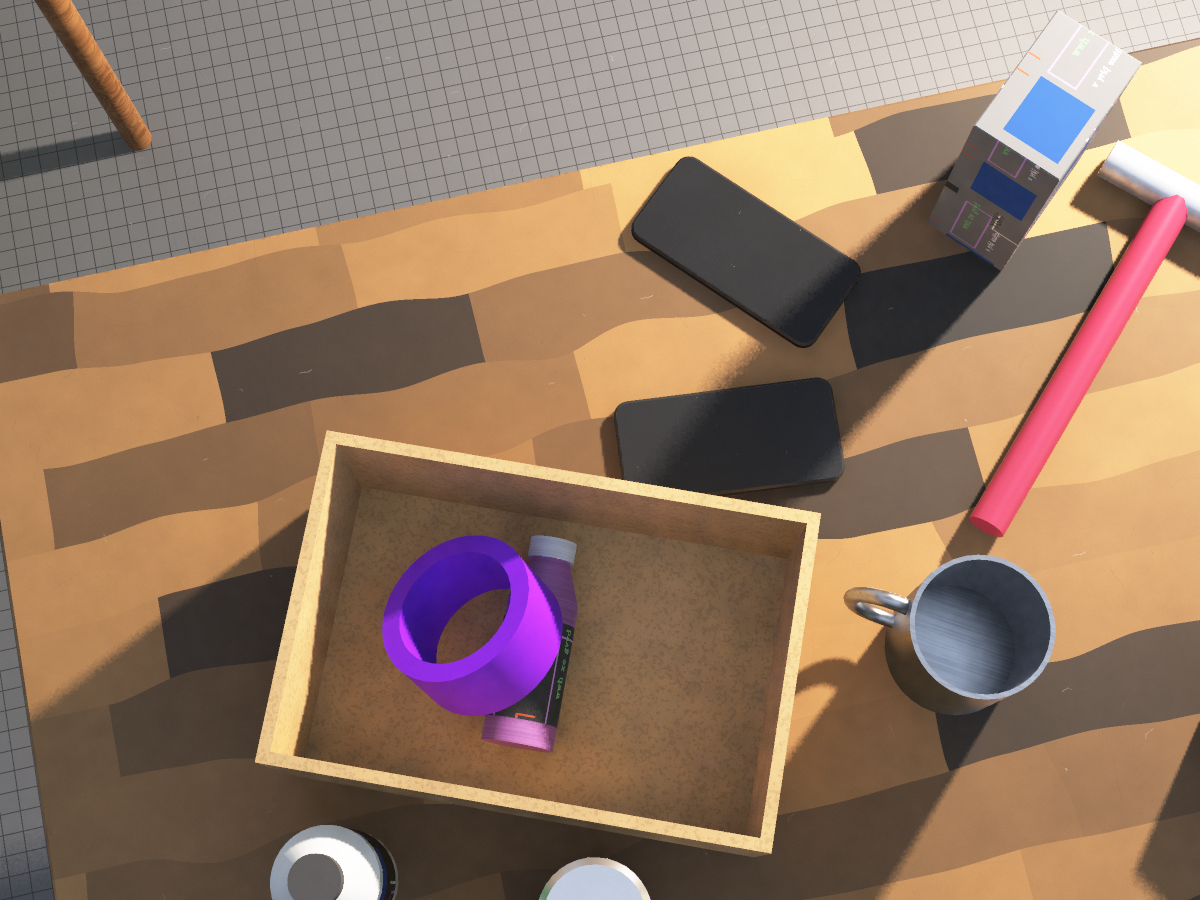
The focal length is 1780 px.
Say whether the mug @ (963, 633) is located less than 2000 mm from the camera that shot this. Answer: Yep.
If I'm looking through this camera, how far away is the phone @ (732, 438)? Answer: 1182 mm.
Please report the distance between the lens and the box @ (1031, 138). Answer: 1069 mm.
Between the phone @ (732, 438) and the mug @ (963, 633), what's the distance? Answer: 197 mm.
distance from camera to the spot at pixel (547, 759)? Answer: 1137 mm.
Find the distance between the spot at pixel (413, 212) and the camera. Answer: 1230 mm.
